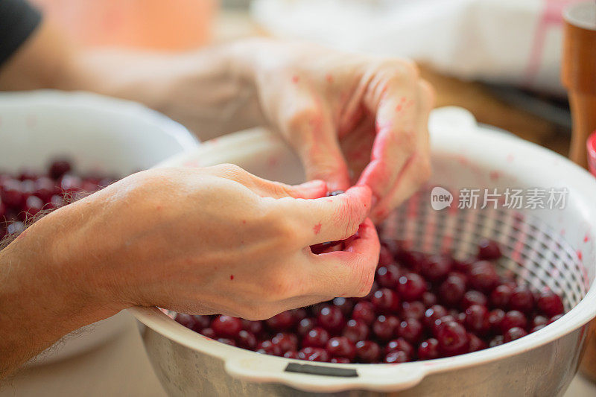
Q: What does the colander handle at (325, 375) measure lengthwise, in centimetres? No need to be exact.
A: 9
Q: Estimate the physical length of the pile of cherries at (401, 314) from the picture. Report lengths in centimetres. No need to be exact.
A: 25
Q: What is the length of the black label on colander at its widest or tallest, whichever is longer, in centimetres? No need to be exact.
A: 3
Q: How much distance separates the camera from the pile of cherries at (401, 314), in centimetres? No need to be exact.
A: 55
